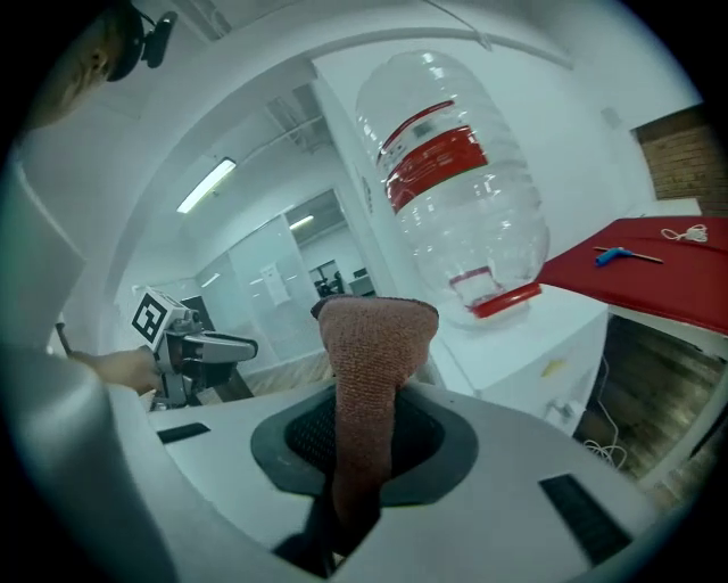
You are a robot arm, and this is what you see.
[request] From the camera's point of view, which is nearer: the spot at pixel (x=453, y=157) or the spot at pixel (x=361, y=391)?
[reply] the spot at pixel (x=361, y=391)
[request] Where in the image can you see any cloth?
[reply] (x=370, y=366)
[request] how far away is the spot at pixel (x=267, y=338) from the camera in this shot
Round it.
[reply] 2.8m
